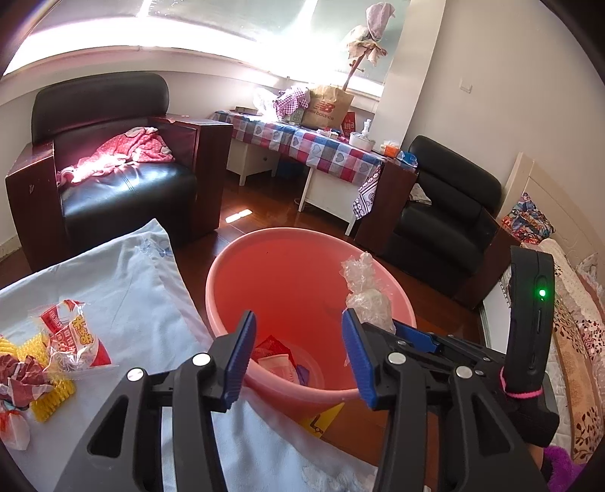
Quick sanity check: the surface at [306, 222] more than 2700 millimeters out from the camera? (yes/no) No.
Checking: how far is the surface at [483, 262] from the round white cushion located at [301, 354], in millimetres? Can't see any round white cushion.
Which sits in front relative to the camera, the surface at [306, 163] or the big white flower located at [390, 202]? Not in this picture.
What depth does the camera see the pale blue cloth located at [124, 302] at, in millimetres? 191
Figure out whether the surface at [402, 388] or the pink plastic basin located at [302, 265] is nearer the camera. surface at [402, 388]
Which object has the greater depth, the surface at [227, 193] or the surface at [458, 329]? surface at [227, 193]
